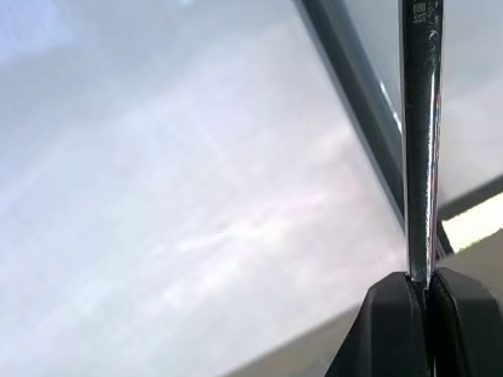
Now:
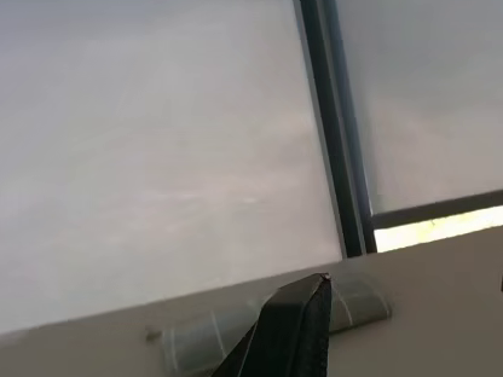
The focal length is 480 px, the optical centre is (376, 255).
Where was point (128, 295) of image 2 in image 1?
[219, 357]
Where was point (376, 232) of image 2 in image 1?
[444, 224]
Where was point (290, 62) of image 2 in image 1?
[312, 78]
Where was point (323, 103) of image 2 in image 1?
[356, 109]
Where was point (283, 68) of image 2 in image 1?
[307, 86]
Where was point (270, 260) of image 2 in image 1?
[346, 284]
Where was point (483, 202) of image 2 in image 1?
out of view
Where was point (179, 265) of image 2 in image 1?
[260, 314]
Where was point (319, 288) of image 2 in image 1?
on the gripper
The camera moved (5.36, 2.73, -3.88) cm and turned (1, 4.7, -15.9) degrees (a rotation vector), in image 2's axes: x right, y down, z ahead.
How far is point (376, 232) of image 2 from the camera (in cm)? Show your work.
Match in image 1: (444, 224)
Lens distortion: small
Corrected for the turn = (444, 224) rotated by (-1, -4.7, 15.9) degrees = (409, 247)
Disparity in x = 409 - 376 = 33 px
Pixels from centre = 409 - 376 = 33 px
Depth = (focal length * move right - pixels from centre * move ahead) / disparity = (480 * 5.36 - 33 * (-3.88)) / 33 = (2572.8 - (-128.04)) / 33 = 2700.84 / 33 = 81.8 cm
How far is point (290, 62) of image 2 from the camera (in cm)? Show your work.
Match in image 1: (312, 78)
Lens distortion: small
Corrected for the turn = (312, 78) rotated by (-1, -4.7, 15.9) degrees = (323, 69)
Disparity in x = 323 - 290 = 33 px
Pixels from centre = 323 - 376 = -53 px
Depth = (focal length * move right - pixels from centre * move ahead) / disparity = (480 * 5.36 - (-53) * (-3.88)) / 33 = (2572.8 - 205.64) / 33 = 2367.16 / 33 = 71.7 cm
